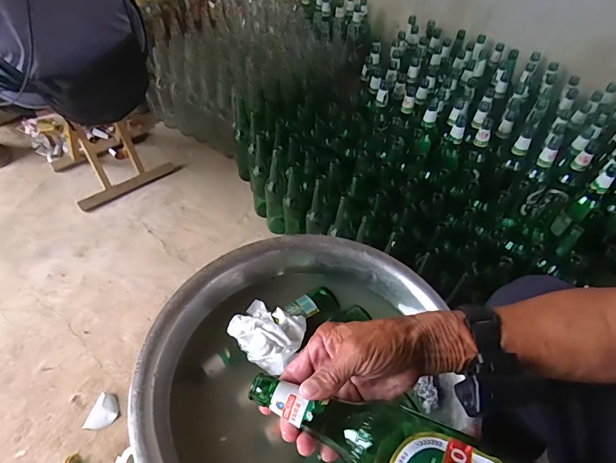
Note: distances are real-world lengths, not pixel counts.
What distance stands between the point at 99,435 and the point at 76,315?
0.305m

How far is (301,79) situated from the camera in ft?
4.231

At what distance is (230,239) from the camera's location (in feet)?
3.560

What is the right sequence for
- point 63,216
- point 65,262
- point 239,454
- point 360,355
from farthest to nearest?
point 63,216, point 65,262, point 239,454, point 360,355

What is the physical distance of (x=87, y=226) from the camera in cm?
110.8

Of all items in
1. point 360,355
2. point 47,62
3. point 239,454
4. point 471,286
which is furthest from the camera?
point 47,62

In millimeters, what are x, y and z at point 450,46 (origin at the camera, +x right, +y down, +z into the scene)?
(493, -629, 1395)

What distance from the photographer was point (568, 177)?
1.064 m

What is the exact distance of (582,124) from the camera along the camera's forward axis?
1151 mm

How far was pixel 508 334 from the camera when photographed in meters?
0.332

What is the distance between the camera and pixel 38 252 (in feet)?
3.408

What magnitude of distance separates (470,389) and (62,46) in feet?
3.338

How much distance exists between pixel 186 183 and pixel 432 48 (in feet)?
3.359

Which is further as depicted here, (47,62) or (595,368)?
(47,62)

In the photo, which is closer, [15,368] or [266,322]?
[266,322]

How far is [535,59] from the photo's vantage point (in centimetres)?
130.3

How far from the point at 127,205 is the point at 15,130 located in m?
0.625

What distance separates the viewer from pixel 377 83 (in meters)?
1.227

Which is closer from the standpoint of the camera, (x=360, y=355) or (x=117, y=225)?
(x=360, y=355)

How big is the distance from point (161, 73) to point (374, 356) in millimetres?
1347

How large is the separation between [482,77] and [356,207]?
0.749 meters

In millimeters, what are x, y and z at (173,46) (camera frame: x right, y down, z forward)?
(-451, -614, 1367)

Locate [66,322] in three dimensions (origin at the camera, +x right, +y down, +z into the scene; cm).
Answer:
(-57.1, 21.8, 89.7)
